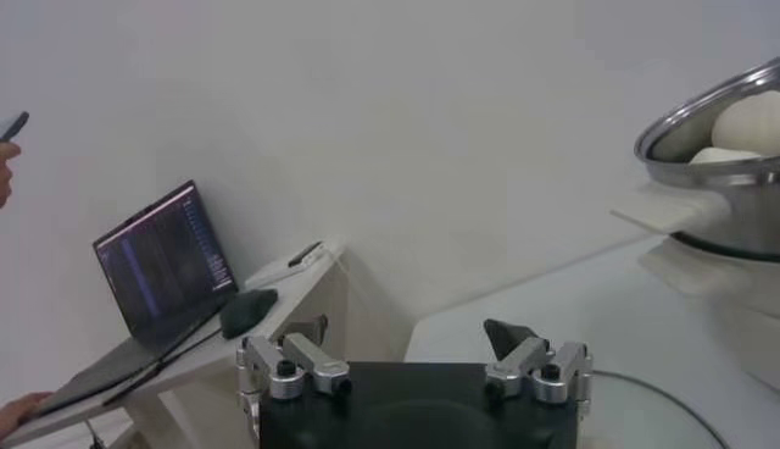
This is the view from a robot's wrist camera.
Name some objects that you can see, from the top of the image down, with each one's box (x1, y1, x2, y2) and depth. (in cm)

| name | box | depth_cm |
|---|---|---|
| metal steamer pot | [613, 59, 780, 262] | 26.9 |
| black laptop | [37, 181, 236, 416] | 92.9 |
| white power strip | [244, 244, 328, 290] | 78.0 |
| black computer mouse | [219, 289, 278, 339] | 57.1 |

